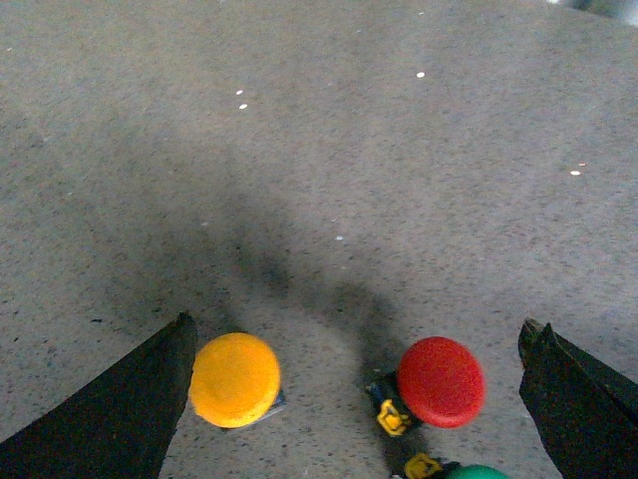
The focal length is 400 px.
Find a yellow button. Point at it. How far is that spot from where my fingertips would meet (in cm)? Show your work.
Where the fingertips would meet: pixel (353, 329), depth ≈ 10.2 cm
Yellow button: pixel (236, 379), depth ≈ 15.8 cm
Forward = object depth − fingertip depth = 15.8 − 10.2 = 5.6 cm
Right of the fingertips ≈ -4.2 cm
Down from the fingertips ≈ 3.2 cm
Straight-line distance = √(forward² + right² + down²) = √(5.6² + (-4.2)² + 3.2²) = 7.7 cm
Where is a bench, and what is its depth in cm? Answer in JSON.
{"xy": [319, 150], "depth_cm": 33.3}
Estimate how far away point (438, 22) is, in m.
0.459
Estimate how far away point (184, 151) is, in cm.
32.2
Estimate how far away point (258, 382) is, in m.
0.159
